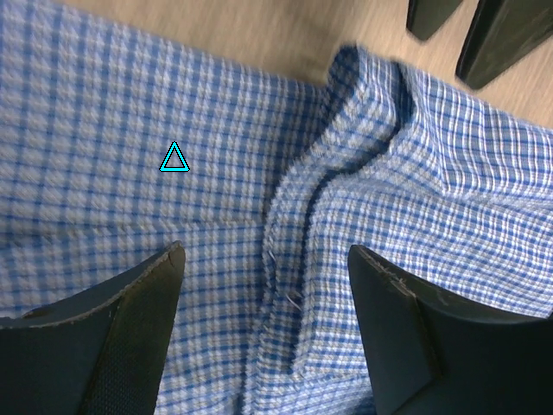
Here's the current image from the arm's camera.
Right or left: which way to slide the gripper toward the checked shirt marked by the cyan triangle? left
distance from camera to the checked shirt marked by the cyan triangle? 15.6 centimeters
